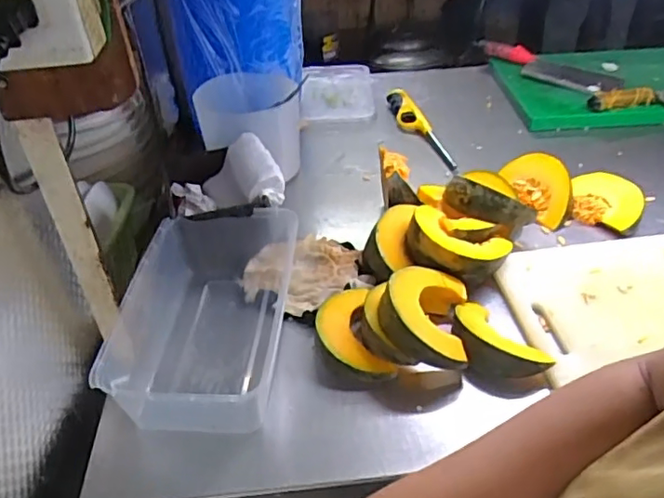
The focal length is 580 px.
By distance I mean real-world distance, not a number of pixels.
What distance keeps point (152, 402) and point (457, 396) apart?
0.284 metres

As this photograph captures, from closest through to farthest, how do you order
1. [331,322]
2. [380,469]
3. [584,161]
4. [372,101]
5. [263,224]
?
[380,469], [331,322], [263,224], [584,161], [372,101]

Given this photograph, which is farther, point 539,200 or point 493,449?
point 539,200

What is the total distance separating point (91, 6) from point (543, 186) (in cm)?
62.1

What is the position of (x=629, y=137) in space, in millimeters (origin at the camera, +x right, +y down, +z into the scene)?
(514, -194, 1011)

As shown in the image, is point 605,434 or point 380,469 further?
point 380,469

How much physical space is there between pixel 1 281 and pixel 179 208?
1.270 ft

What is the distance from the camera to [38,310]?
1013 millimetres

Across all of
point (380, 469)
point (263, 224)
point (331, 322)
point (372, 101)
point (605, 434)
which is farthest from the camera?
point (372, 101)

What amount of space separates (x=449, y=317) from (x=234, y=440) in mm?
269

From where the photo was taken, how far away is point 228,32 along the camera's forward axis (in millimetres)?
887

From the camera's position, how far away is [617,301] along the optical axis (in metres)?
0.640

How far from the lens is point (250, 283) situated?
27.89 inches

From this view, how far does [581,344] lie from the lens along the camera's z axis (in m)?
0.594

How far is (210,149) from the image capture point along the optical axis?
2.725 feet

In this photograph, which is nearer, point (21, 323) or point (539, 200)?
point (539, 200)

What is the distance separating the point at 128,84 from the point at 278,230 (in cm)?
31.1

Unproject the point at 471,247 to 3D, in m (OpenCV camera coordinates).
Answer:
(0.158, -0.002, 0.660)

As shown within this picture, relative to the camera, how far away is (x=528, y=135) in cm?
100.0

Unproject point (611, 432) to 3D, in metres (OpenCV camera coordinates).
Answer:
(0.148, 0.097, 0.309)

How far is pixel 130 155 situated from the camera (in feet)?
3.721

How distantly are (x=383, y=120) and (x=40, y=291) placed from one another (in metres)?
0.686

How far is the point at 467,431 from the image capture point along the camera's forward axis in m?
0.531
